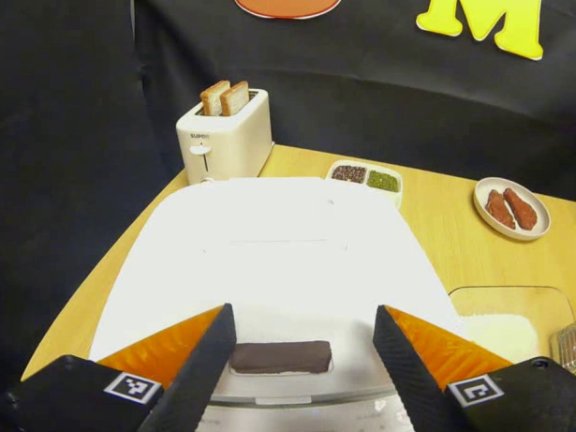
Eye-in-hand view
**Is the distance from the camera to the spot at pixel column 161, row 16 greater than the distance to the spot at pixel column 429, row 250?**
Yes.

**Tell me how far into the scene the desk at column 468, row 244 sits, measured from the camera. Use centimeters. No need to be exact. Use a full sentence.**
Seen from the camera, the desk at column 468, row 244 lies at a depth of 45 cm.

**distance from camera to the spot at pixel column 292, row 141 (centimeters)? No need to be exact. Use a full sentence.**
By my estimate, the spot at pixel column 292, row 141 is 75 cm from the camera.

**Compare the depth of the spot at pixel column 305, row 37 and the spot at pixel column 178, row 106. Which is farther? Use a full sentence.**
Ranking the spot at pixel column 305, row 37 and the spot at pixel column 178, row 106 by depth, the farther comes out as the spot at pixel column 178, row 106.

**How far is it from the spot at pixel column 299, row 137 over to the desk at column 468, row 244 (centimeters)? No need to be exact. Use a full sentence.**
Taking depth into account, the spot at pixel column 299, row 137 and the desk at column 468, row 244 are 50 cm apart.

